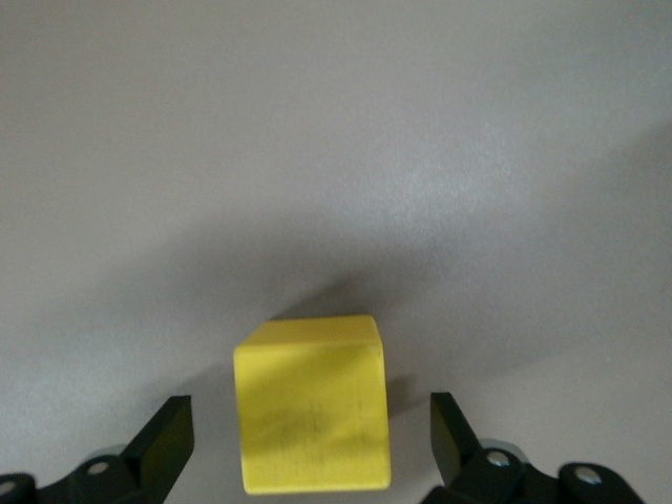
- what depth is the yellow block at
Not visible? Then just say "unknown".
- The yellow block is at a depth of 140 mm.
